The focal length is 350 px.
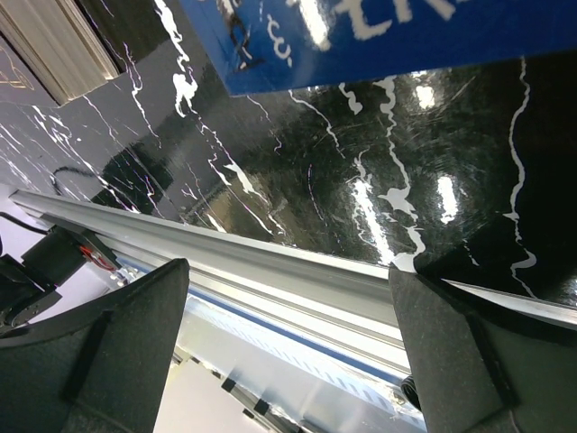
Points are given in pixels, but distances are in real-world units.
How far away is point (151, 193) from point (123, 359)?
5.41 inches

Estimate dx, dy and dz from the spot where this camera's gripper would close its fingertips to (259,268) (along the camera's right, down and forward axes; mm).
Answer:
(-18, 10, 67)

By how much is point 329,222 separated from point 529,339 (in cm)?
7.6

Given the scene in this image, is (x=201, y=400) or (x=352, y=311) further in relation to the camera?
(x=201, y=400)

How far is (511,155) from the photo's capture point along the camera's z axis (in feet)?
0.243

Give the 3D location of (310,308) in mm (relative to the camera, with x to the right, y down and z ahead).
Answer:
(10, 50, 199)

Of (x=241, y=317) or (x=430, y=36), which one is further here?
(x=241, y=317)

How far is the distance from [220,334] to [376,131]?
383mm

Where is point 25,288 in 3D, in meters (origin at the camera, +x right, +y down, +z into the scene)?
(-0.330, 0.084, 0.432)

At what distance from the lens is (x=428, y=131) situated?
0.081m

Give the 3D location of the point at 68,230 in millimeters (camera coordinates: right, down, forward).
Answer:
(-291, 13, 455)

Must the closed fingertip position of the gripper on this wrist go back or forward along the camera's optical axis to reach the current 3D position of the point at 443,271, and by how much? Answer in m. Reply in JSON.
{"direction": "back", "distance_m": 0.036}

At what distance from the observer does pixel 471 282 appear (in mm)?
110

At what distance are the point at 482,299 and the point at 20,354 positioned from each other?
105mm

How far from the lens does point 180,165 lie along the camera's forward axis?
0.164 m

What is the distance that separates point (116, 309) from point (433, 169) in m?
0.088

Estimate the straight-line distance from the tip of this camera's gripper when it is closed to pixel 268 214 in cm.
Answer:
2.4

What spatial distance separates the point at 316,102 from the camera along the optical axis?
93 millimetres

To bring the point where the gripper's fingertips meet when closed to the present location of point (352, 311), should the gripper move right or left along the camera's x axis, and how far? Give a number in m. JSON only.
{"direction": "right", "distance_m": 0.032}

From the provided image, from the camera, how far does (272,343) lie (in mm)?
299

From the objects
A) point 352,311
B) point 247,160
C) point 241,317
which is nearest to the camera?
point 247,160

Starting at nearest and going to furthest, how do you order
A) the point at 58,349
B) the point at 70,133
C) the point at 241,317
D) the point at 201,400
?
1. the point at 58,349
2. the point at 70,133
3. the point at 241,317
4. the point at 201,400

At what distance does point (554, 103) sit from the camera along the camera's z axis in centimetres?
6.3

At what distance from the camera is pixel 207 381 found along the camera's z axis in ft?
8.914

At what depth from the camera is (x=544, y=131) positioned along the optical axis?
0.067m
